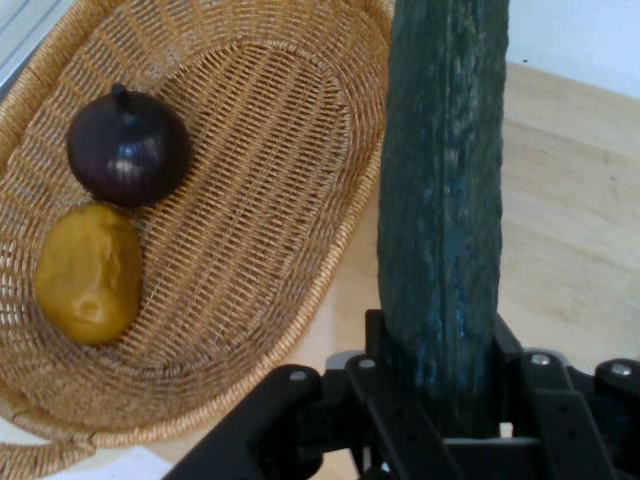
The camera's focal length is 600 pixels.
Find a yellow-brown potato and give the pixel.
(88, 273)
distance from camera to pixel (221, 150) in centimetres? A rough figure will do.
46 centimeters, roughly.
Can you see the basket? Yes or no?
Yes.
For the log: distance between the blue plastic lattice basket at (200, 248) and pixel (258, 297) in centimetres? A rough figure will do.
There isn't a blue plastic lattice basket in this view.
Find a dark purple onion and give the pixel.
(128, 150)
